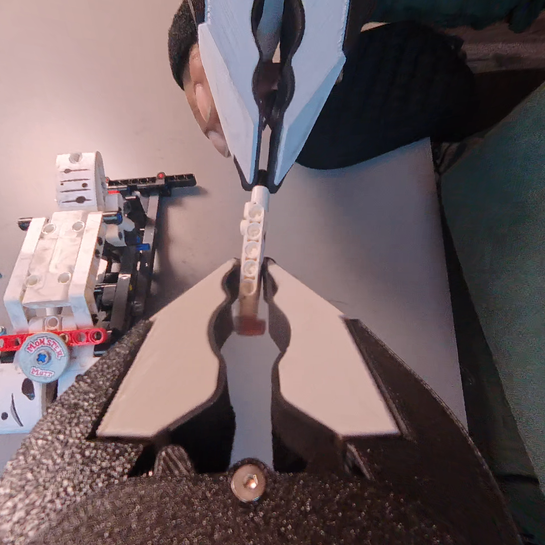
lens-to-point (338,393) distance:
2.8 inches
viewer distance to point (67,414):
2.5 inches
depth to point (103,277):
8.5 inches
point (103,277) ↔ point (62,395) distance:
6.7 inches
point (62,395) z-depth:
2.6 inches
